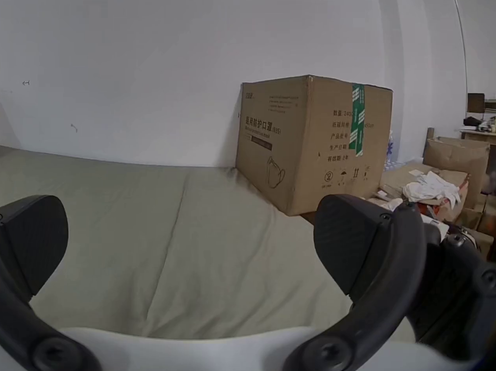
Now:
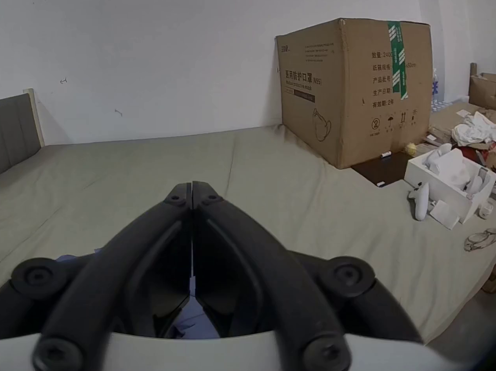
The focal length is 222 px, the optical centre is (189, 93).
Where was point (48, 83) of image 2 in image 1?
[10, 81]
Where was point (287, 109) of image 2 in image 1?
[242, 154]
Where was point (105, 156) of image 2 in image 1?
[53, 170]
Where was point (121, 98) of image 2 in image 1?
[80, 114]
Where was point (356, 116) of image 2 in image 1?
[311, 167]
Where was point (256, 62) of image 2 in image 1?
[219, 104]
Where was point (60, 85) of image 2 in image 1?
[22, 86]
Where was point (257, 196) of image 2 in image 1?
[205, 233]
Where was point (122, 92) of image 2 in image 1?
[82, 108]
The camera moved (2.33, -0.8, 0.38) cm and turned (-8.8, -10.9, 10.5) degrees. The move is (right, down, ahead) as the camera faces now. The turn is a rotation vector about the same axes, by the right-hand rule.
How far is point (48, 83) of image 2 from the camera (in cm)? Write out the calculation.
In image 1: (10, 81)
Lens distortion: too large to triangulate
Depth by eye ~ 120.2 cm
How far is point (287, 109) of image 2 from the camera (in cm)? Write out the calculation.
In image 1: (242, 154)
Lens distortion: too large to triangulate
Depth by eye ~ 110.4 cm
